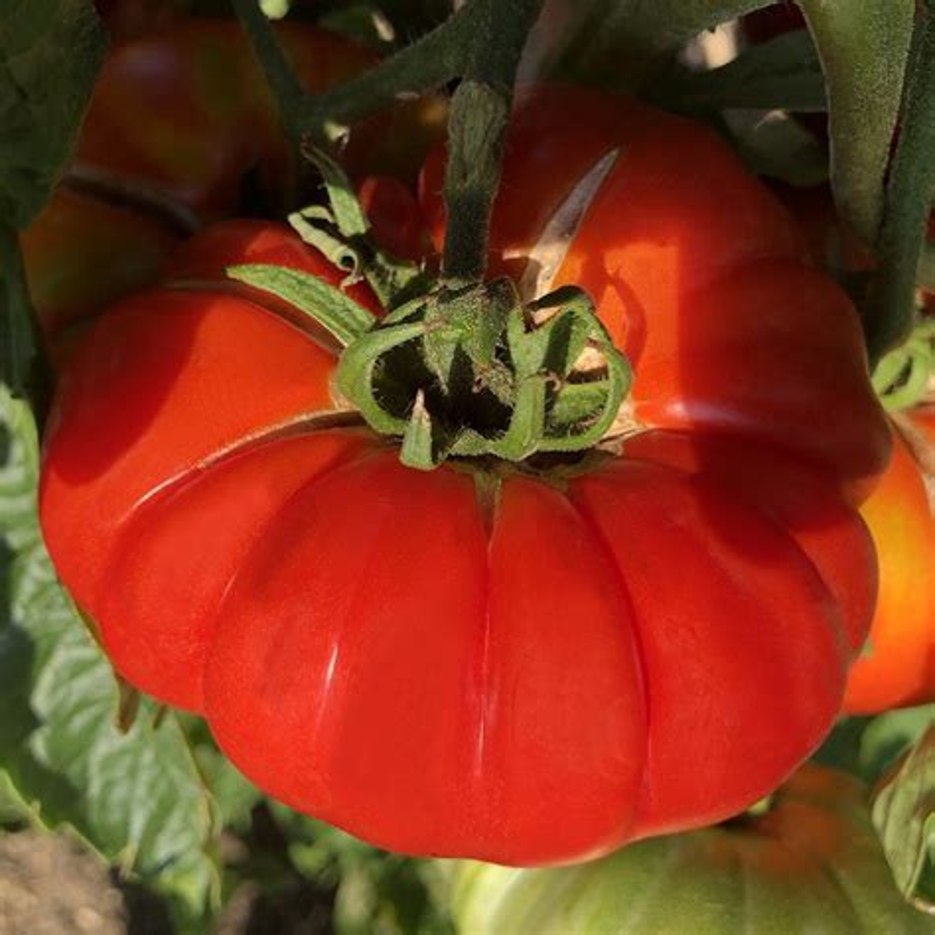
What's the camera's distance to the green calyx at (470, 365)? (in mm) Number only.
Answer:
344
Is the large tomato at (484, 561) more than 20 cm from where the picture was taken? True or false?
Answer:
true
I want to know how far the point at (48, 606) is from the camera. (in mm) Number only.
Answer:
446
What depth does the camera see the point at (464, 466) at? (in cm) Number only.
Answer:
34.9
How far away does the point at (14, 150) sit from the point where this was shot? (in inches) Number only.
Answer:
14.1
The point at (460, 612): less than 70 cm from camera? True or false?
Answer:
true
